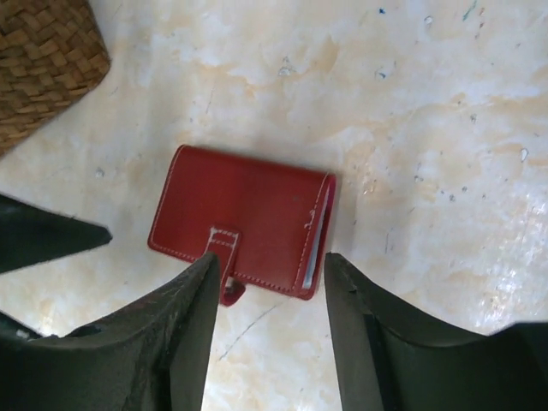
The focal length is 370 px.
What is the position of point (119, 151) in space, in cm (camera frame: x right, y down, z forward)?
(-11.8, -4.1, 28.5)

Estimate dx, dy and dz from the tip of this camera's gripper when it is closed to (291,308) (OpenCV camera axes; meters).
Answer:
(0.011, 0.045, 0.090)

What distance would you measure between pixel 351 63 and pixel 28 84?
21.5 cm

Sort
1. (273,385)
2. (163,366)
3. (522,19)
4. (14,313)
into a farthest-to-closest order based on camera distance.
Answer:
(14,313)
(273,385)
(522,19)
(163,366)

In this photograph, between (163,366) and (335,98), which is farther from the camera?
(335,98)

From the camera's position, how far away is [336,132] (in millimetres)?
217

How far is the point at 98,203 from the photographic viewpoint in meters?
0.299

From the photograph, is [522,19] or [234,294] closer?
[522,19]

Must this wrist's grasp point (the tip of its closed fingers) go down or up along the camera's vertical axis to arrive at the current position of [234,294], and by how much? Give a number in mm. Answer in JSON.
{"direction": "down", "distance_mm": 33}

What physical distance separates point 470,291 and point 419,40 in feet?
0.450

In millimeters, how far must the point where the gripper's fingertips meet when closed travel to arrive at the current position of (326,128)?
102

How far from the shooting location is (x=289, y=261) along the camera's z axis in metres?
0.203

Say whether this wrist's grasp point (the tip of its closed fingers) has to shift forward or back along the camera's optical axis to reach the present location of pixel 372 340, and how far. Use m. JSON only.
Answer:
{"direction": "back", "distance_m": 0.074}

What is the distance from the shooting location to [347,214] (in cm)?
21.9

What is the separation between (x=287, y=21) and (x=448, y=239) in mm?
157

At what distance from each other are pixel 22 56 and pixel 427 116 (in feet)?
0.797

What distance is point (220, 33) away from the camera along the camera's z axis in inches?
9.50

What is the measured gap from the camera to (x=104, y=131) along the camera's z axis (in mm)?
289

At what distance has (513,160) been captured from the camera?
0.597 feet

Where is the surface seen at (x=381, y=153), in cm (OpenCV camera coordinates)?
(6.1, -2.9, 20.8)

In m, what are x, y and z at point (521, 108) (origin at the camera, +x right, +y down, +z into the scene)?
(0.122, -0.048, 0.179)

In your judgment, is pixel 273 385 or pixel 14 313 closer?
pixel 273 385

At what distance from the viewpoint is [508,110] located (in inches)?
7.12

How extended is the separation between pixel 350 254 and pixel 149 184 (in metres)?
0.156

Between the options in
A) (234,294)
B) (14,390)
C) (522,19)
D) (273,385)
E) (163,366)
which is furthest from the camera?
(273,385)

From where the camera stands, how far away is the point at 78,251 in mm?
250

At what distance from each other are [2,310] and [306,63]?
1.209 feet
